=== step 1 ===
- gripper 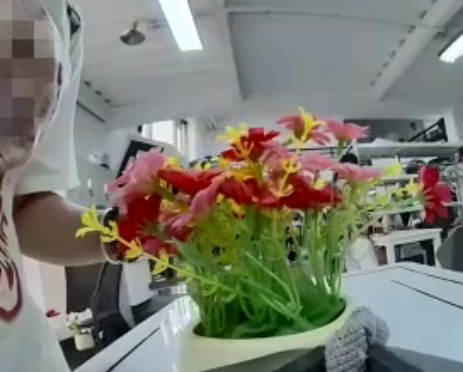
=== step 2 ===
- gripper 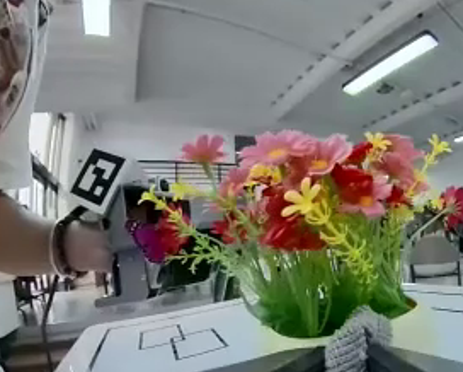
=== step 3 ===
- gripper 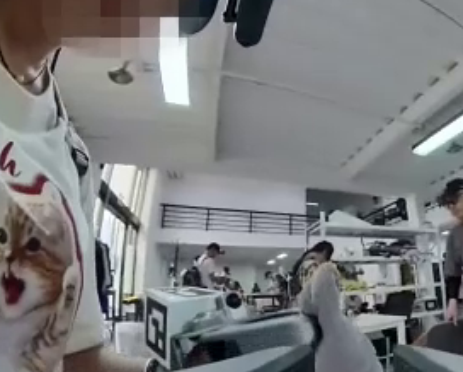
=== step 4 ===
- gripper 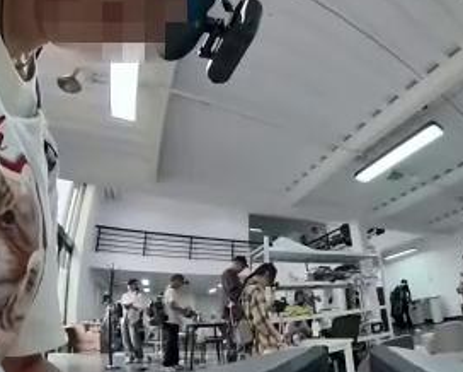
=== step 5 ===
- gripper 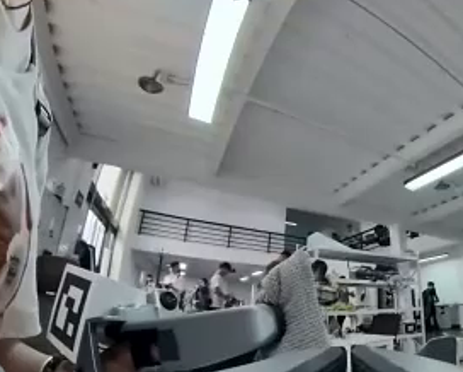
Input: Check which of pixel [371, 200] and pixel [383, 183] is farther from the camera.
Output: pixel [371, 200]
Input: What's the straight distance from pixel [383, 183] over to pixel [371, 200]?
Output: 0.69 m
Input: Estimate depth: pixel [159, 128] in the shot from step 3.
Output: 3.47 m
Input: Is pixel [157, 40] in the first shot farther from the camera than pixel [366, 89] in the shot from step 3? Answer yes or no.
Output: yes
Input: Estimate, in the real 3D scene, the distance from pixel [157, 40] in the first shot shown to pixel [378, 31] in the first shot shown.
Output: 2.32 m
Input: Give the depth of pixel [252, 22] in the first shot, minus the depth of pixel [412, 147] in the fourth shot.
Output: 0.34 m
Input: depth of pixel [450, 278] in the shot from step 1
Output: 0.33 m
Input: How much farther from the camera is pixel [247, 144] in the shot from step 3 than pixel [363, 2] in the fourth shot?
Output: 2.10 m
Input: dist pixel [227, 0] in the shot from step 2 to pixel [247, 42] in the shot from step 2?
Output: 0.57 m
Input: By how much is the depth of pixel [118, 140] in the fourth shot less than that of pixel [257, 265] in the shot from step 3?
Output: 3.19 m
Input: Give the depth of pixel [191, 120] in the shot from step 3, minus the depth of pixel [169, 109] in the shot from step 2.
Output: -0.66 m
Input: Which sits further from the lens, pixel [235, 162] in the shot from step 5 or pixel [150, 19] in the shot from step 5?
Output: pixel [235, 162] in the shot from step 5
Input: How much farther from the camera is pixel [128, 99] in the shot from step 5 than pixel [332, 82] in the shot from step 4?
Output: 0.77 m
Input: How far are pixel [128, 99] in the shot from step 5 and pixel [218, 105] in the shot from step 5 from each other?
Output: 1.02 m
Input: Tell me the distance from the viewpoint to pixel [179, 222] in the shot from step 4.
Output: 5.90 m
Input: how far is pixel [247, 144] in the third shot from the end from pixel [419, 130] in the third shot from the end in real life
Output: 2.25 m
